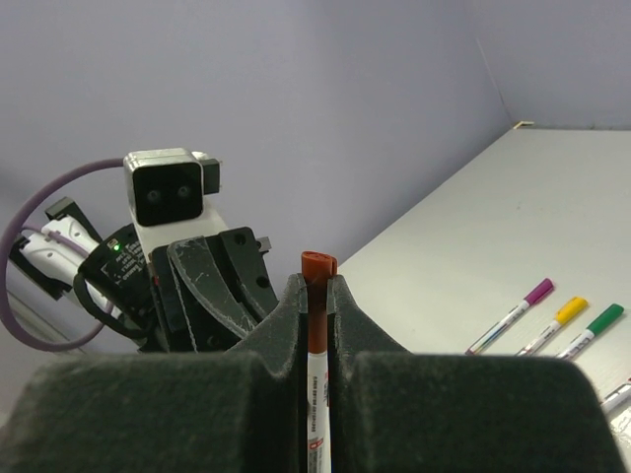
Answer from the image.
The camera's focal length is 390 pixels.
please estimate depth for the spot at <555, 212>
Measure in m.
Roughly 0.573 metres.
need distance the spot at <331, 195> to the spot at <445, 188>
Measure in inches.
Roughly 9.5 inches.
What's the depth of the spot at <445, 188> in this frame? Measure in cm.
Roughly 82.1 centimetres.
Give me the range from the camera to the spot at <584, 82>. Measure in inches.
Roughly 26.6 inches.
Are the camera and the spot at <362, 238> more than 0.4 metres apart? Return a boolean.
True
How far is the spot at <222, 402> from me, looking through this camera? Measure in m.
Roughly 0.032 metres.
